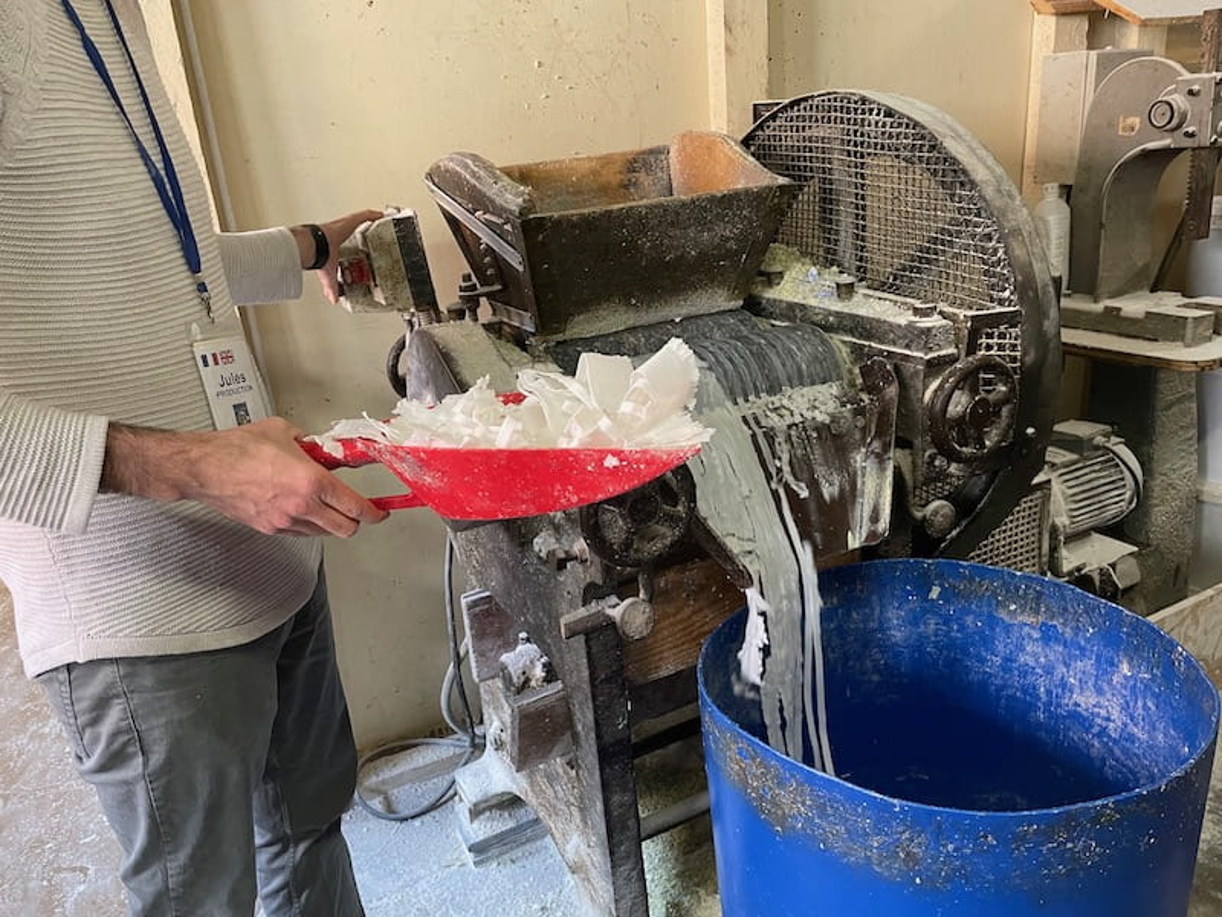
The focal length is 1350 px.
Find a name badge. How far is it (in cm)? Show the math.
Location: (231, 381)
Opposite edges: (214, 338), (246, 422)
Apparent span = √((246 − 214)² + (422 − 338)²) = 90 px
Actual span ≈ 8.8 cm
Depth = focal length × actual span / apparent span = 1350 × 8.8 / 90 = 132.0 cm
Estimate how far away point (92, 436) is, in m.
1.135
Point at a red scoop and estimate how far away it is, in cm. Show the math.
Location: (503, 476)
Opposite edges: (307, 454), (689, 457)
Apparent span = √((689 − 307)² + (457 − 454)²) = 382 px
Actual span ≈ 32.4 cm
Depth = focal length × actual span / apparent span = 1350 × 32.4 / 382 = 114.5 cm
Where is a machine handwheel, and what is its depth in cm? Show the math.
Location: (640, 520)
Opposite edges: (590, 549), (695, 489)
Apparent span = √((695 − 590)² + (549 − 489)²) = 121 px
Actual span ≈ 11.4 cm
Depth = focal length × actual span / apparent span = 1350 × 11.4 / 121 = 127.2 cm
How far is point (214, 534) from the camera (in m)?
1.310
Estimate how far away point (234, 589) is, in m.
1.328
